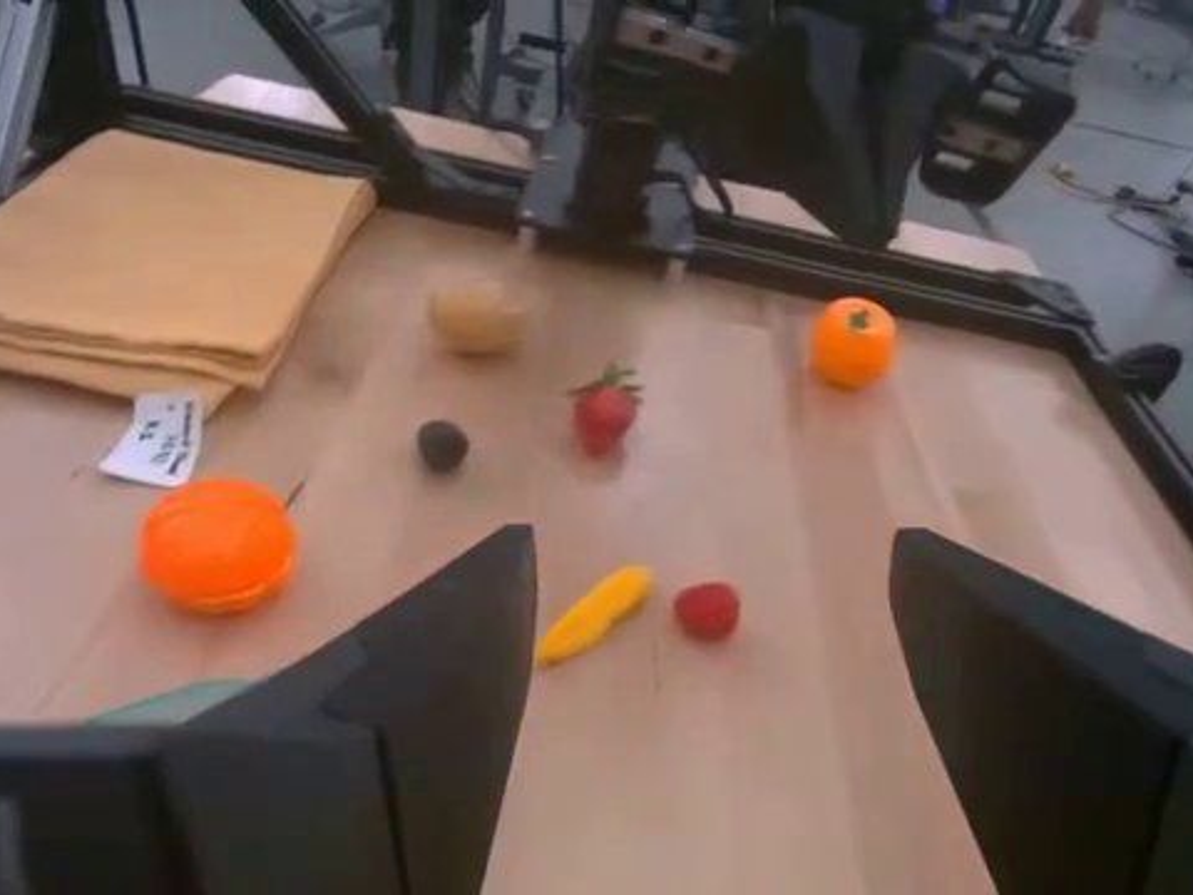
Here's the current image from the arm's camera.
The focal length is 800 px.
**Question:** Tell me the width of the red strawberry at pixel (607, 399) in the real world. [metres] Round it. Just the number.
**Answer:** 0.04

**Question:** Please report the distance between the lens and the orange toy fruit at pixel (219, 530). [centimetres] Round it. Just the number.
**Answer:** 29

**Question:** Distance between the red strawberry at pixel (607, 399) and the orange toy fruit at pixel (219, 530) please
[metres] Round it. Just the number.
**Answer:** 0.19

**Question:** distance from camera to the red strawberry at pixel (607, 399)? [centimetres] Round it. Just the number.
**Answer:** 41

